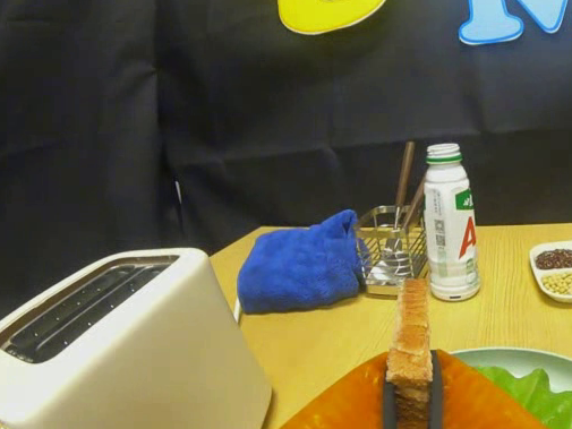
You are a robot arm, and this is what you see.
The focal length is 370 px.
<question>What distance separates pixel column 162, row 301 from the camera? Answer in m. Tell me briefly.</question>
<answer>Roughly 0.199 m from the viewpoint.</answer>
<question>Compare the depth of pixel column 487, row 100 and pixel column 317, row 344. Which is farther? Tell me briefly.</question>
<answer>Pixel column 487, row 100 is farther.</answer>
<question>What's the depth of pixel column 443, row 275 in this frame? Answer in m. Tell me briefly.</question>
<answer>It's roughly 0.399 m from the lens.</answer>
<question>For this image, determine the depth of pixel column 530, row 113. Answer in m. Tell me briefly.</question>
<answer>Approximately 0.481 m.</answer>
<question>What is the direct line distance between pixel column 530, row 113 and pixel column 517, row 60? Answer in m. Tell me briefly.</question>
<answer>0.107 m</answer>
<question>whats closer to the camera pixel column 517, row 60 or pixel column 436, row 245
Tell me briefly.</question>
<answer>I'd say pixel column 436, row 245.</answer>
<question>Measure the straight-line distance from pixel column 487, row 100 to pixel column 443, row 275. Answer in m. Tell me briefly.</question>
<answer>It comes to 0.357 m.</answer>
